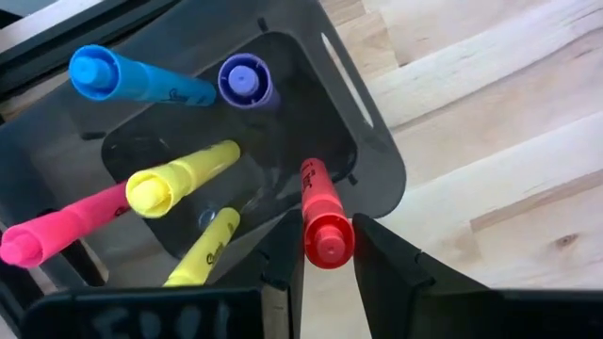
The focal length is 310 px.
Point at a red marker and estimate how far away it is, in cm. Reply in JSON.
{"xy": [321, 216], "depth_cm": 10.1}
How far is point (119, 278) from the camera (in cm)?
25.5
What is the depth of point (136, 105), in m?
0.23
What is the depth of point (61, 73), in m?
0.22
